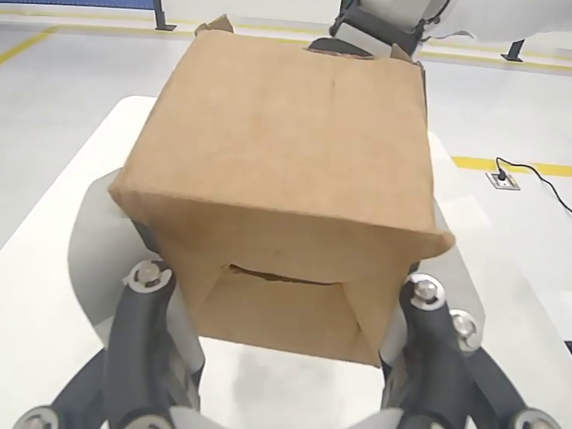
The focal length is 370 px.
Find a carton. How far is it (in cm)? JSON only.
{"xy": [288, 146], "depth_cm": 9.5}
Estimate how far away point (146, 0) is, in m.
2.876
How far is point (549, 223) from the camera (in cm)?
148.5
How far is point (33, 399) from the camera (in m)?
0.278
